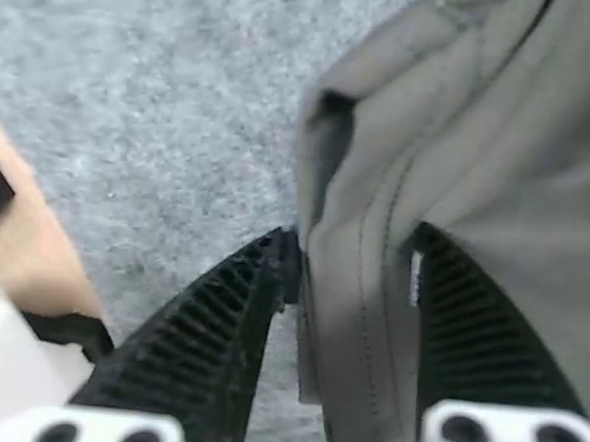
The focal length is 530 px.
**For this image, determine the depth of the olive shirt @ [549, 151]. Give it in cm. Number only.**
10.6

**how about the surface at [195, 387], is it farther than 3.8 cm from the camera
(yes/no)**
Yes.

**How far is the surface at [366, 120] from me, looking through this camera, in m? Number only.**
0.104

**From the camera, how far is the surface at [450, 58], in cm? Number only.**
9.7

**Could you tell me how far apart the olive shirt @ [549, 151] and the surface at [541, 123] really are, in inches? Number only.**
0.3

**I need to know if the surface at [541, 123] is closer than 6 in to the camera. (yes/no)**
Yes.

